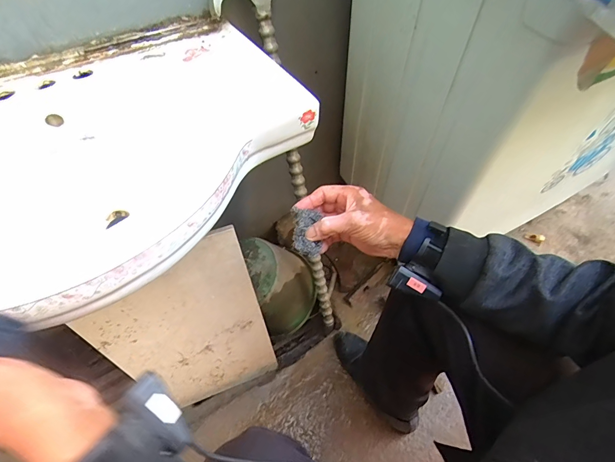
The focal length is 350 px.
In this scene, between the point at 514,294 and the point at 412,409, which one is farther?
the point at 412,409

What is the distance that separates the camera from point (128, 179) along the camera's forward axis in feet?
1.871

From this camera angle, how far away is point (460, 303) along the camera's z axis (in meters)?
0.463

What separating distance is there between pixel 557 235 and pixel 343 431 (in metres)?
1.010

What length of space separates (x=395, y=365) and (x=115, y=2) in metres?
0.774

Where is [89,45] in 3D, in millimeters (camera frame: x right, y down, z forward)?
(-350, -297, 560)

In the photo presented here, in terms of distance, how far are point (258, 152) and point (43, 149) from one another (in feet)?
1.072

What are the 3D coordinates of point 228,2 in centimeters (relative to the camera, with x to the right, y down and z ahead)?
(-13.7, -39.5, 60.5)

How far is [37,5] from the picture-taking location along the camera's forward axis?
1.628 ft

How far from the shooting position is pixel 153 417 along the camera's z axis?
29.4 centimetres

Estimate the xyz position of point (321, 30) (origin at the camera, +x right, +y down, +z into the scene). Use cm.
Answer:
(3.2, -45.1, 78.7)

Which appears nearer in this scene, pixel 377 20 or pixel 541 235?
pixel 377 20

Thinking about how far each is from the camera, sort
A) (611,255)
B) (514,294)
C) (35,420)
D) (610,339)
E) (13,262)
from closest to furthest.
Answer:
(35,420), (610,339), (514,294), (13,262), (611,255)

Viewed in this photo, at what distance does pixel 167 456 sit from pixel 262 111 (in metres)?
0.429

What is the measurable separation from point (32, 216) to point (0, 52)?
24.5cm

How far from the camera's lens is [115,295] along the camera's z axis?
13.02 inches

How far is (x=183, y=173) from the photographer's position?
1.925 ft

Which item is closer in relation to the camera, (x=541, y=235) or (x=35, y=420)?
(x=35, y=420)

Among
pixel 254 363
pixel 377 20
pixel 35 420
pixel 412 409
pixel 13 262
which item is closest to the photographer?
pixel 35 420

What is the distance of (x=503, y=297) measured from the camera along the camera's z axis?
16.47 inches

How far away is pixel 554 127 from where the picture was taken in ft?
1.928

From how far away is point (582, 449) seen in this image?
250 millimetres

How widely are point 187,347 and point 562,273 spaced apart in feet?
2.224
